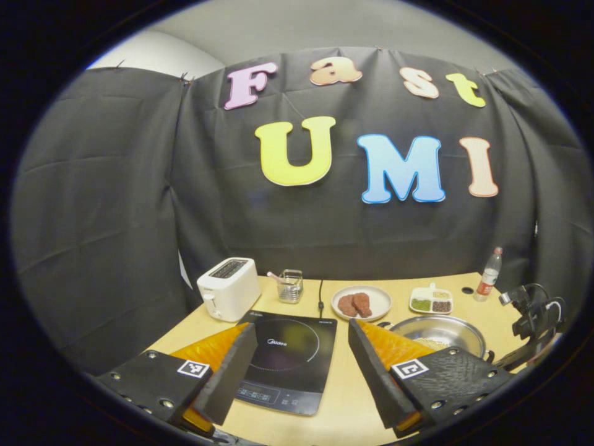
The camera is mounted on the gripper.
(1) Not the pixel distance, the real one: how far is the white toaster @ (229, 287) from the cooktop @ (288, 354) (cm)?
Solution: 28.5 cm
(2) Depth-wise, the cooktop @ (288, 354) or the spot at pixel (241, 183): which comes first?
Solution: The cooktop @ (288, 354)
(3) What's the range from the camera to the white toaster @ (229, 287) (cm)?
Solution: 54.7 cm
(4) The spot at pixel (410, 218) closer than the pot @ (452, 327)?
Solution: No
